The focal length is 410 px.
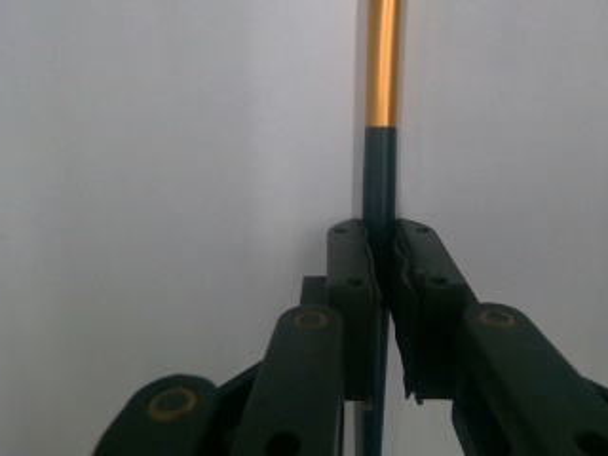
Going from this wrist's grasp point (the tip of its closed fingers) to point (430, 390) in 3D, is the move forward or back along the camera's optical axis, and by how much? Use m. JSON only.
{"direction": "back", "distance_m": 0.036}

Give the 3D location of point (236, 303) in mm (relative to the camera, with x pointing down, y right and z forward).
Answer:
(21, -18, 115)

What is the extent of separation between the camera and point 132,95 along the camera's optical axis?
0.11 m

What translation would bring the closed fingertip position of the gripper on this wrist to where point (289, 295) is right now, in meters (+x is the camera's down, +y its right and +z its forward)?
(0.012, -0.023, 0.002)

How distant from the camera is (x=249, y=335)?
0.12 m

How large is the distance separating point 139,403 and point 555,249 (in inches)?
4.00

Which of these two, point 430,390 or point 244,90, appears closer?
point 430,390

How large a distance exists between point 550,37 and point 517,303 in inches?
2.66

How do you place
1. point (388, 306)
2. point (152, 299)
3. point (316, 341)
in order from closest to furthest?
point (316, 341) → point (388, 306) → point (152, 299)

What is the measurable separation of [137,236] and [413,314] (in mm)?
77

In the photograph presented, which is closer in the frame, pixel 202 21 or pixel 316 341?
pixel 316 341

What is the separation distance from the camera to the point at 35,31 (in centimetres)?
10.4

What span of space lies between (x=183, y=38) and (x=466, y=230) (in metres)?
0.09

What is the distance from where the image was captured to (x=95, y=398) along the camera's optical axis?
4.95 inches

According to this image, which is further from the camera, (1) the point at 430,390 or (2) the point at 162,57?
(2) the point at 162,57

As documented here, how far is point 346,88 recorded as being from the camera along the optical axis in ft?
0.33

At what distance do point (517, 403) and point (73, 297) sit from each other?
0.375 ft

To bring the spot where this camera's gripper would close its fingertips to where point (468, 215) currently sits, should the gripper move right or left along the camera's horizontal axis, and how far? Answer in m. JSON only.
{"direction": "right", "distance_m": 0.024}

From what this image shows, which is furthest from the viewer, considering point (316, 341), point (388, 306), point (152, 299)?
point (152, 299)

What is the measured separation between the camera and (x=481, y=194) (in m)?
0.10

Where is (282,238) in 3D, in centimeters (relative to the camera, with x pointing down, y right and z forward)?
(0.3, -0.5, 11.0)

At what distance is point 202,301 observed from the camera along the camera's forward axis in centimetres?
11.6

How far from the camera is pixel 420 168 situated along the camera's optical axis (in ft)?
0.34

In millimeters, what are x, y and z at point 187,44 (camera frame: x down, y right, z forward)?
(-44, -28, 102)

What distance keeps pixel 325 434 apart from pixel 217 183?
7.6 centimetres

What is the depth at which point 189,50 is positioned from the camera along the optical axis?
102 millimetres

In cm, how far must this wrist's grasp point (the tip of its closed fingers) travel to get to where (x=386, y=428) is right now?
4.9
